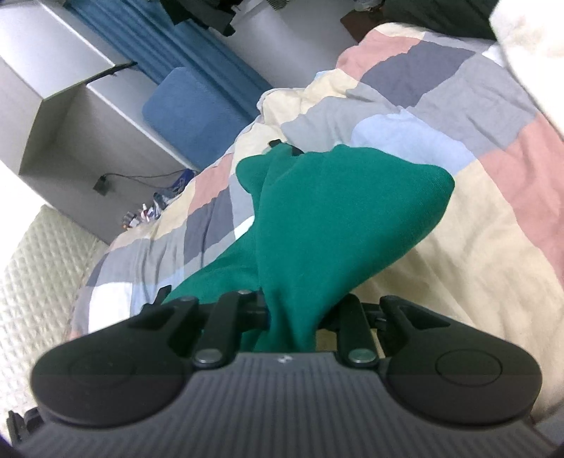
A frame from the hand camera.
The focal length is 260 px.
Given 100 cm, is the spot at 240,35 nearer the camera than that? no
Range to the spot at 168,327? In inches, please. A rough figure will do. around 3 in
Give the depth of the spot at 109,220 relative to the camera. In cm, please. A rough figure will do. around 124 cm
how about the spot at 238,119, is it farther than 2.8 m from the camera no
